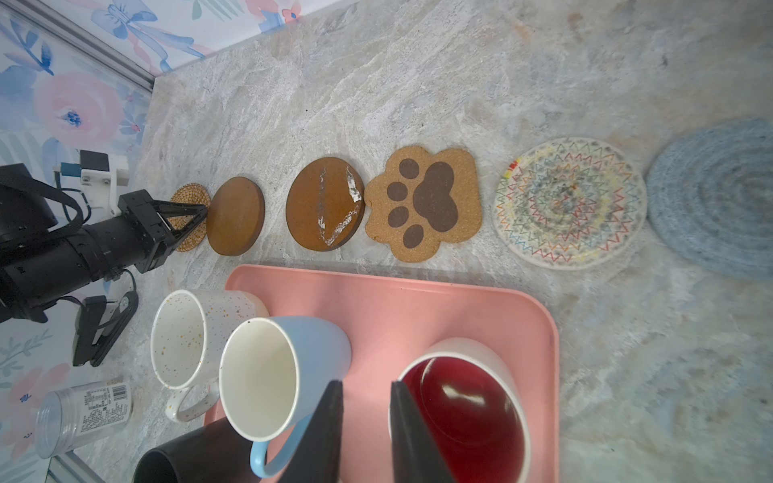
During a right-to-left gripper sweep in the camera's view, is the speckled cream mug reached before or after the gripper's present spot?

after

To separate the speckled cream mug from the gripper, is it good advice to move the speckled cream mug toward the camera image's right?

no

